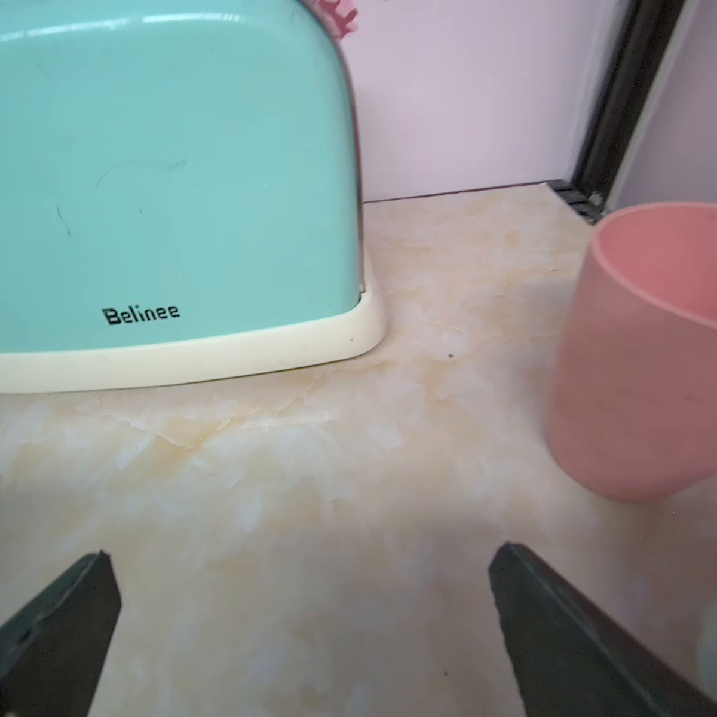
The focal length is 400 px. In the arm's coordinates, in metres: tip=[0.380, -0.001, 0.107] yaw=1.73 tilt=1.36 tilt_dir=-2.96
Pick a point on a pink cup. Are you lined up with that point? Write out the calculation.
Pink cup: at (702, 348)
Going straight down, the gripper lands at: (334, 694)
Gap right in the image: about 0.126 m
Gap up in the image: about 0.057 m
Image right, in the arm's axes = (cos(yaw), sin(yaw)) = (cos(1.73), sin(1.73)) = (-0.159, 0.987)
Image up, in the arm's axes = (-sin(yaw), cos(yaw)) = (-0.987, -0.159)
Move = gap right * image right + gap up * image up = 0.126 * (-0.159, 0.987) + 0.057 * (-0.987, -0.159) = (-0.076, 0.115) m
New position = tip + move = (0.380, -0.001) + (-0.076, 0.115) = (0.304, 0.114) m
Distance to move = sqrt((-0.076)^2 + 0.115^2) = 0.138 m
Lined up (within 0.02 m)? 0.138 >= 0.02, so no
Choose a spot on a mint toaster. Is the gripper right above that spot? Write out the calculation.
Mint toaster: at (93, 186)
Going straight down, the gripper lands at: (334, 694)
Gap right in the image: about -0.102 m
Gap up in the image: about 0.155 m
Image right, in the arm's axes = (cos(yaw), sin(yaw)) = (cos(1.73), sin(1.73)) = (-0.159, 0.987)
Image up, in the arm's axes = (-sin(yaw), cos(yaw)) = (-0.987, -0.159)
Move = gap right * image right + gap up * image up = -0.102 * (-0.159, 0.987) + 0.155 * (-0.987, -0.159) = (-0.137, -0.125) m
New position = tip + move = (0.380, -0.001) + (-0.137, -0.125) = (0.243, -0.126) m
Distance to move = sqrt((-0.137)^2 + (-0.125)^2) = 0.185 m
Lined up (within 0.02 m)? 0.185 >= 0.02, so no
